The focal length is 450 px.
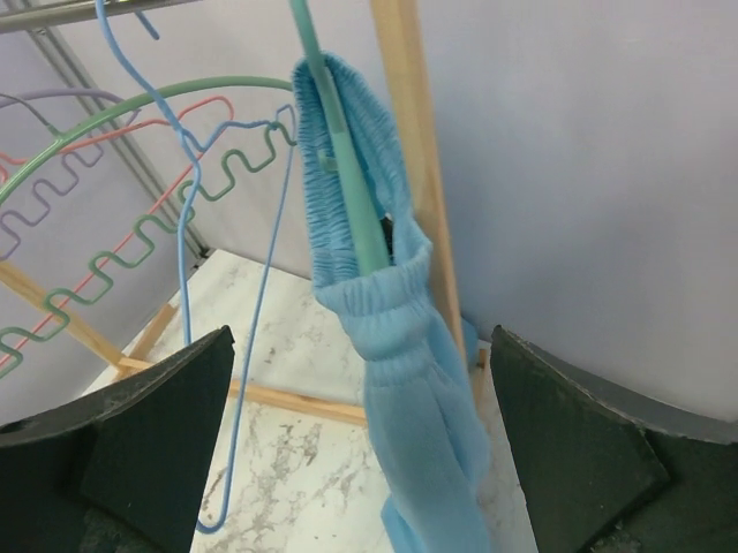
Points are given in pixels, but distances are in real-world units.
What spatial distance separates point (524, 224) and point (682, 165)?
0.158 metres

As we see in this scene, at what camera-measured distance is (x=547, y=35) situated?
0.340 meters

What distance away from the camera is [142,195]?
2.837 ft

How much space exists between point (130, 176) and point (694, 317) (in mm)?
894

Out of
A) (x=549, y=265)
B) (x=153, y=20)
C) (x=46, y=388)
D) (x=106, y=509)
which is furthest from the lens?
(x=46, y=388)

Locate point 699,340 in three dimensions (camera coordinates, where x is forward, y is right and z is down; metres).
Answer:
(0.481, 0.358, 0.068)

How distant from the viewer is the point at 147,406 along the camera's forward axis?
91mm

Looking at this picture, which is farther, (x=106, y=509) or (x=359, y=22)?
(x=359, y=22)

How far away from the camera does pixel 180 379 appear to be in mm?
107

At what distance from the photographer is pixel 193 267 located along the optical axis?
98.7cm

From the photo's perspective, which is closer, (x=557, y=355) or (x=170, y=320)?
(x=557, y=355)

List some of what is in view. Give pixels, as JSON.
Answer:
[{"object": "hanger", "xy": [334, 138]}]

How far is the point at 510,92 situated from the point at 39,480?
1.353ft

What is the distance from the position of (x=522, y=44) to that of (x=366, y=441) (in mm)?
508

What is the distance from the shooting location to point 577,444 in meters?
0.089

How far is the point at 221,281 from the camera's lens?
89.6 cm

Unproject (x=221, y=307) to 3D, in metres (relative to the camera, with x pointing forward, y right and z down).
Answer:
(0.851, -0.274, 0.056)

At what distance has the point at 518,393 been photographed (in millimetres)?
122
